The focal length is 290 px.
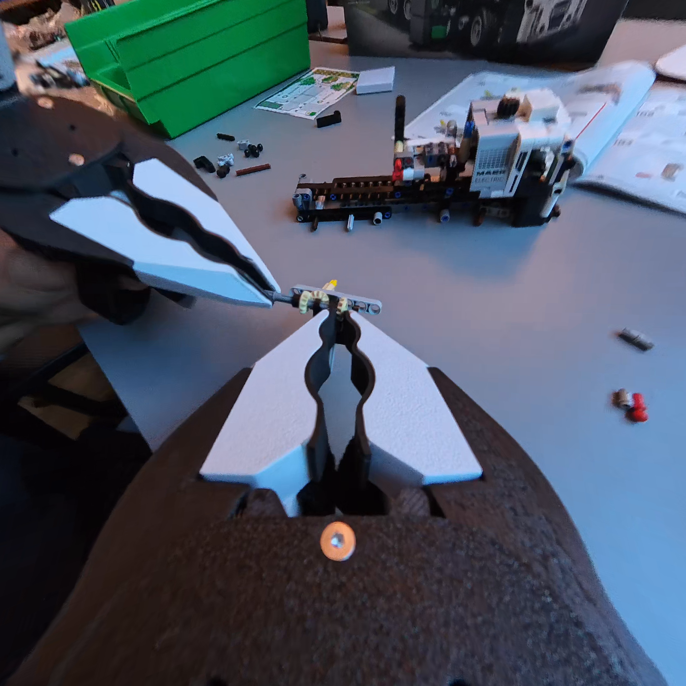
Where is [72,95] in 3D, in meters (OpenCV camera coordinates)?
(-0.449, -0.409, 0.477)

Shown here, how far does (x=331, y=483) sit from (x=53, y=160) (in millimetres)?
209

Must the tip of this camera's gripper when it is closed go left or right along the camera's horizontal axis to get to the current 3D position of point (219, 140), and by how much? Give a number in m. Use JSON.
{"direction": "left", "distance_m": 0.163}

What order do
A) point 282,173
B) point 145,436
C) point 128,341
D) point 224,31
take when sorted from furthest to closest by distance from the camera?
point 224,31, point 282,173, point 128,341, point 145,436

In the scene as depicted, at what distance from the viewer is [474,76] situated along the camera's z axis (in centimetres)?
37.5

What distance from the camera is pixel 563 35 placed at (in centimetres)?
34.4

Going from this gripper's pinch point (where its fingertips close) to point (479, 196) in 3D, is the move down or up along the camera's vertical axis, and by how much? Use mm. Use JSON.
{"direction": "up", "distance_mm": 95}

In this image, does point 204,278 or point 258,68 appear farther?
point 258,68

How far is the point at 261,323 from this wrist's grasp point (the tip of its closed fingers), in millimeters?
88

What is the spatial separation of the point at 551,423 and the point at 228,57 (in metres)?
0.56

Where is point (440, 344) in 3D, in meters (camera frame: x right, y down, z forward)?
(0.063, 0.001, 0.188)

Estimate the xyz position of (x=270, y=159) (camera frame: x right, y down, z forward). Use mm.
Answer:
(-86, -217, 340)

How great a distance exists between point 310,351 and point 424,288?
139 millimetres

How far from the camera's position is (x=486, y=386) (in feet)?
0.56

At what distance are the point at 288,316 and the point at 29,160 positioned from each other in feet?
0.48

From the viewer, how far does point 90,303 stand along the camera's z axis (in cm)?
16.1

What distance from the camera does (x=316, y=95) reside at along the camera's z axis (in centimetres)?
41.4

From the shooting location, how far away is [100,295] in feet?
0.51

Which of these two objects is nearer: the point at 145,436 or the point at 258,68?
the point at 145,436

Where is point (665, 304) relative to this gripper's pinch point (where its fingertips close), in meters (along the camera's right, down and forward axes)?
(0.204, -0.009, 0.029)

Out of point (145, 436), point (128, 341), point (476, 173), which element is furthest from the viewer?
point (128, 341)

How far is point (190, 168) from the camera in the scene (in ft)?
0.55

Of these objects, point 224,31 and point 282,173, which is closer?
point 282,173

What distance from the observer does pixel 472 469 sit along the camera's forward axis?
6.5 centimetres

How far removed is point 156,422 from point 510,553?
0.665 ft

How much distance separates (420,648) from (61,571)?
0.24m

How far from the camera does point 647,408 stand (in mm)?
153
